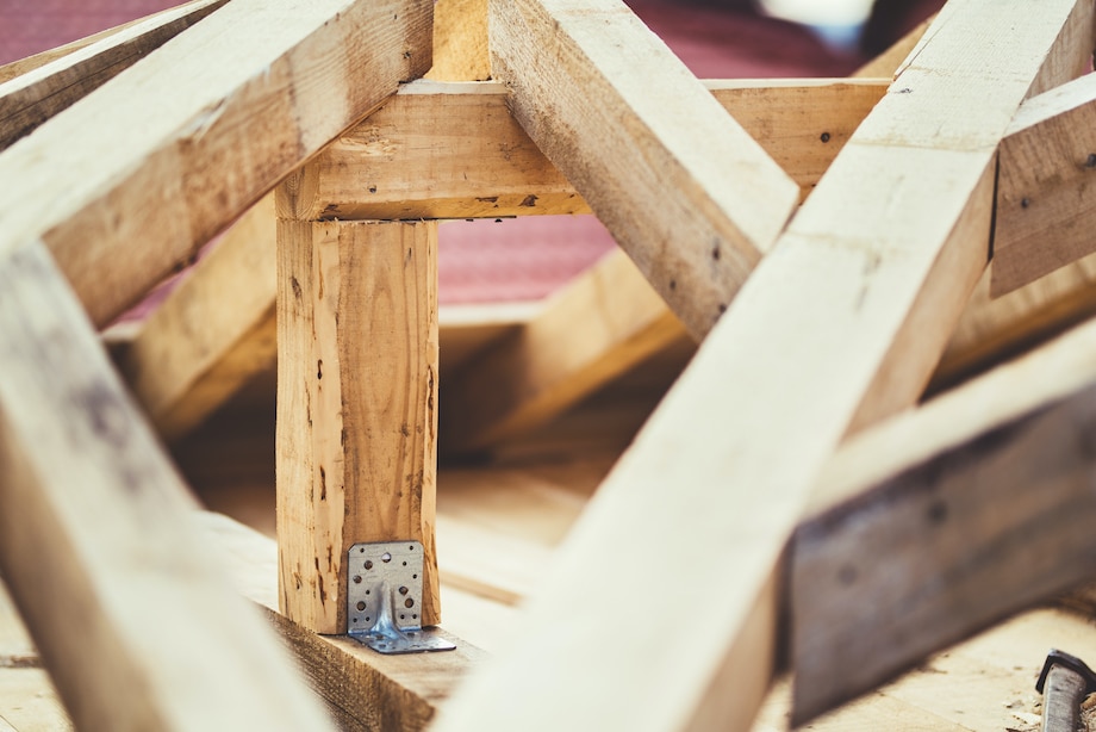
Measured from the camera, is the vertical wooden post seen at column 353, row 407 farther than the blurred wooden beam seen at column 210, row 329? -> no
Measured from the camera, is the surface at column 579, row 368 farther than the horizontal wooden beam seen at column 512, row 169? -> yes
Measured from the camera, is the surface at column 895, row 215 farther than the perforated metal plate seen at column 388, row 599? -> no
